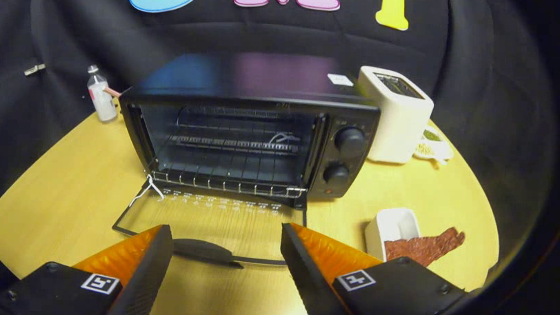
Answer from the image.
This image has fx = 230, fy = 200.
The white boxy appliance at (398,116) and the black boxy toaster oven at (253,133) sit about 27.3 cm from each other.
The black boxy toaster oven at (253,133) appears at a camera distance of 41.2 cm.
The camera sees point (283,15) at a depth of 58.4 cm.
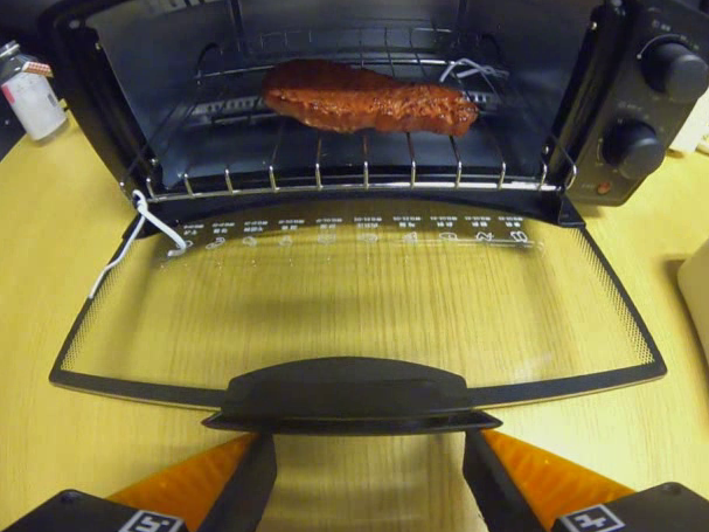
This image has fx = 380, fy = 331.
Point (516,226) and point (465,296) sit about 7.0 cm from each other.
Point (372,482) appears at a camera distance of 14.5 cm.
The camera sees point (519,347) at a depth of 17.9 cm.
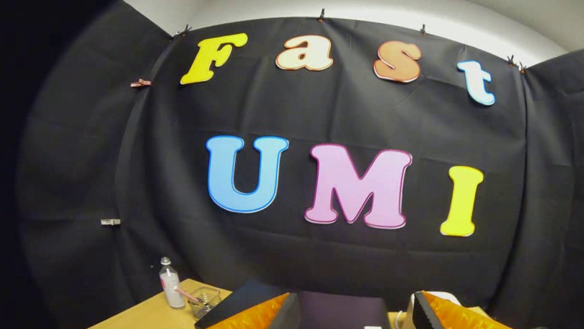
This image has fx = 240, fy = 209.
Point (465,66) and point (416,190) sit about 73.4 cm from each other.
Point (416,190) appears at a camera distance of 73.0 cm.
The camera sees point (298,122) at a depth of 83.9 cm.
